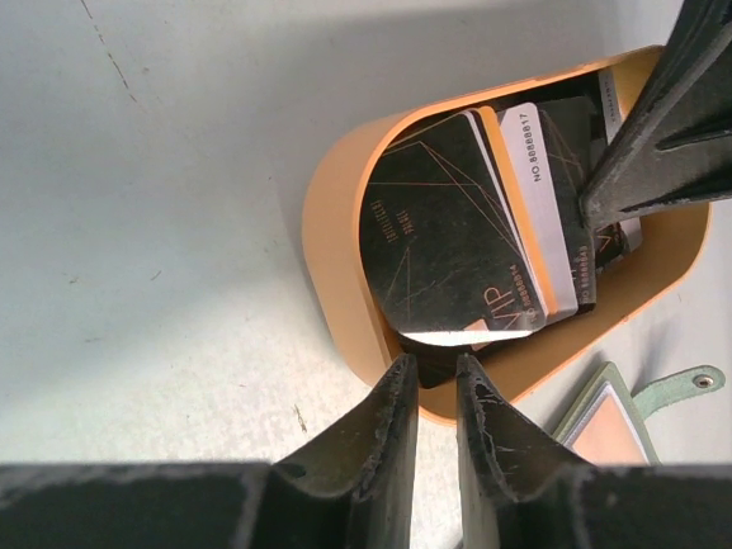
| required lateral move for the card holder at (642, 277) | Right |
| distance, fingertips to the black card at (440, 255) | 5.1 centimetres |
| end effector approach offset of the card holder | 8.5 centimetres |
